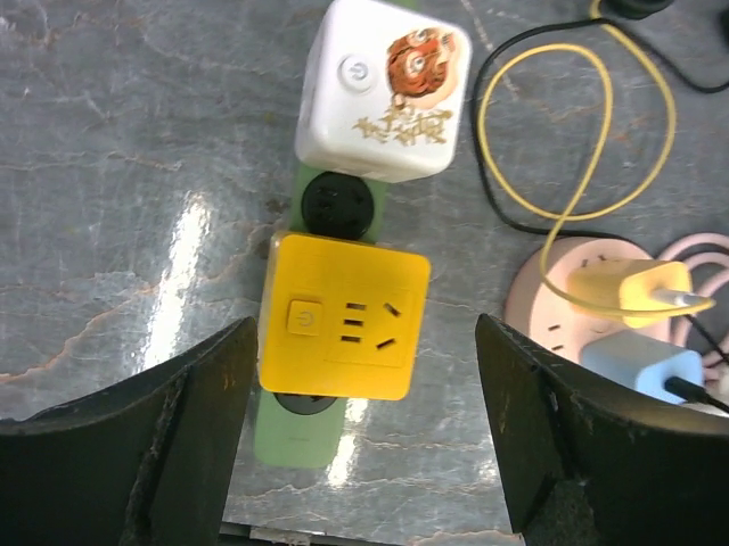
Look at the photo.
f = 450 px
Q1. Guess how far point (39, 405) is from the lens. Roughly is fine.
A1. Around 23 centimetres

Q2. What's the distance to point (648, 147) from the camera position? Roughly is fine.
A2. Around 30 centimetres

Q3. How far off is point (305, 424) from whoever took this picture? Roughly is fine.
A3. Around 23 centimetres

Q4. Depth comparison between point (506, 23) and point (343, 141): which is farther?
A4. Point (506, 23)

